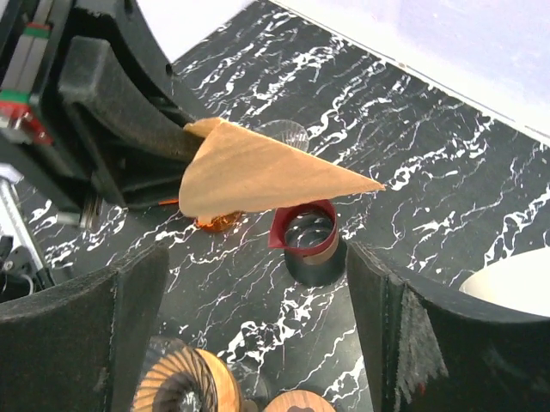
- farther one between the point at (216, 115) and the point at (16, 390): the point at (216, 115)
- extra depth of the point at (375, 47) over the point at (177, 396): 32.8 cm
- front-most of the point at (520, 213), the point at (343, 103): the point at (520, 213)
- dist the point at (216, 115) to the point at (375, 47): 33.3 cm
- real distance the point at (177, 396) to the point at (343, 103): 51.5 cm
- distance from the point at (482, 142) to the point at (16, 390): 59.9 cm
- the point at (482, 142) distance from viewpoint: 51.6 cm
